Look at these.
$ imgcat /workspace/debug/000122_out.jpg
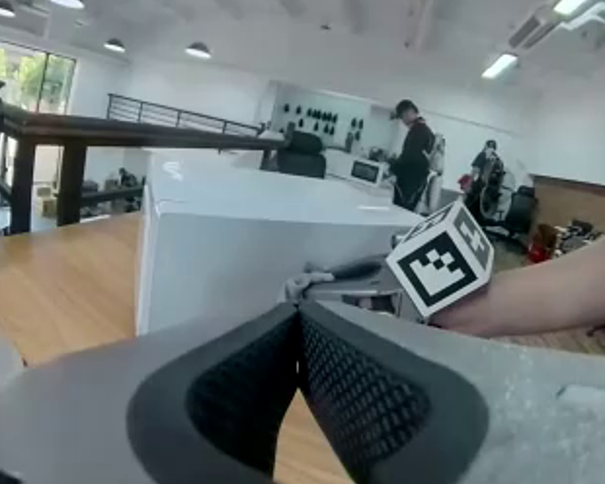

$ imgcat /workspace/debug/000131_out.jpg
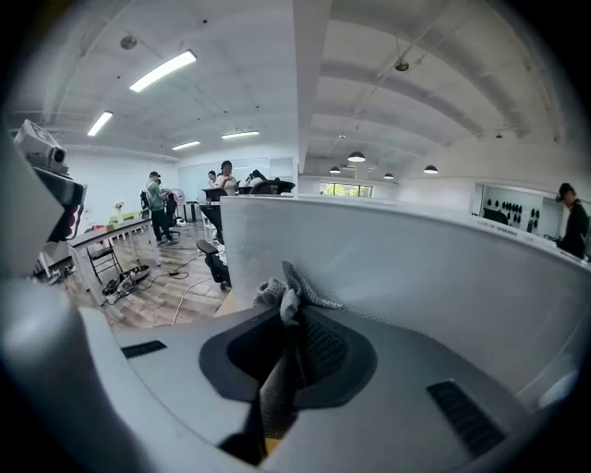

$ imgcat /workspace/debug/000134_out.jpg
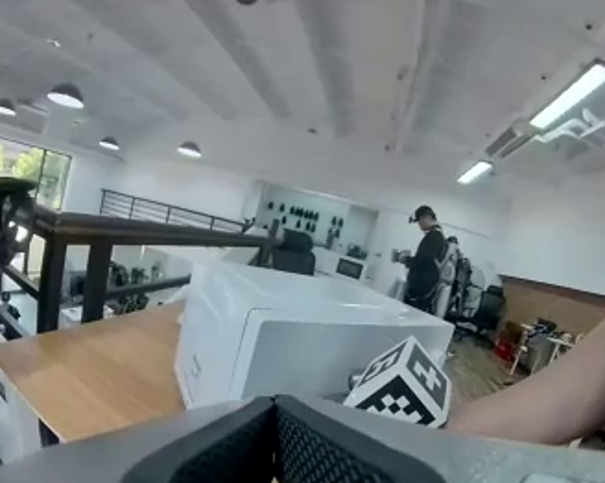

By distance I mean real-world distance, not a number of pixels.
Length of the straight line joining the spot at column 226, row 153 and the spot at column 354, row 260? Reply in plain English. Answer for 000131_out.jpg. About 20.3 feet apart.
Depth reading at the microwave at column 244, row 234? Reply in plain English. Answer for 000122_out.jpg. I'd estimate 1.0 feet.
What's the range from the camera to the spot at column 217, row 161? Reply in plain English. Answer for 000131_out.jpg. The camera is 15.9 feet from the spot at column 217, row 161.
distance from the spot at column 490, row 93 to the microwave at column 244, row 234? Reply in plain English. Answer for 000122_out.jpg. ~19.0 feet
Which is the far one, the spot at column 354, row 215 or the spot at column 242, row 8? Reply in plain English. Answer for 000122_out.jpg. It's the spot at column 242, row 8.
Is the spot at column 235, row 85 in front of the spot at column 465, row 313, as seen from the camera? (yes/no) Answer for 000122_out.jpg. No.
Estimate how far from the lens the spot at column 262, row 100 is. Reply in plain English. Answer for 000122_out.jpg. About 16.9 feet from the camera.
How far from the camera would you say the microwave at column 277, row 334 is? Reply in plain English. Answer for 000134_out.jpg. Its depth is about 0.9 feet.
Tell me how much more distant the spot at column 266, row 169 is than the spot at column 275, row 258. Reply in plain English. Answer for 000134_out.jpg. Depth difference is 11.9 feet.
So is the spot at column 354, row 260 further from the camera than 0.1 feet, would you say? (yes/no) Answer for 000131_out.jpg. Yes.
